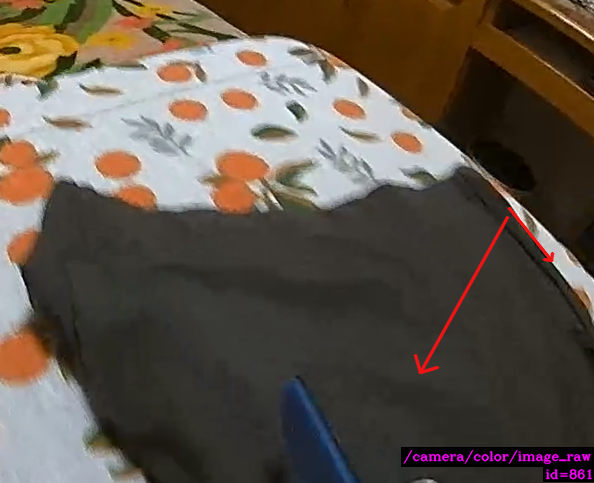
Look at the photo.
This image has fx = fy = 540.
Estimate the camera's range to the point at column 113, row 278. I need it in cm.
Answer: Approximately 17.3 centimetres.
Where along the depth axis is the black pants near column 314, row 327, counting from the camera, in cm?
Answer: Its depth is about 19.3 centimetres.
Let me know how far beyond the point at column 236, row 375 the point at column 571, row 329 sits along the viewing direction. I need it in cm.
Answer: The point at column 571, row 329 sits 7.6 centimetres further back.
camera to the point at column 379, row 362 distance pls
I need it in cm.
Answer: It's roughly 19.2 centimetres from the lens.
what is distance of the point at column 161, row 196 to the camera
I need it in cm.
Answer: 22.4 centimetres, roughly.
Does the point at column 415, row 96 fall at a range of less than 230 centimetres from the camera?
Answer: yep
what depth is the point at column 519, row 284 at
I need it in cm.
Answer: The depth is 24.2 centimetres.
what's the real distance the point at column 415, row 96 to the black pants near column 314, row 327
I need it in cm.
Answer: I get 122.6 centimetres.
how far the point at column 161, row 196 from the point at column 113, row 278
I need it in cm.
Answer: approx 6.1 centimetres
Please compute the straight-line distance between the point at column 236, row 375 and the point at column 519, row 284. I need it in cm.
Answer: It's about 15.1 centimetres.
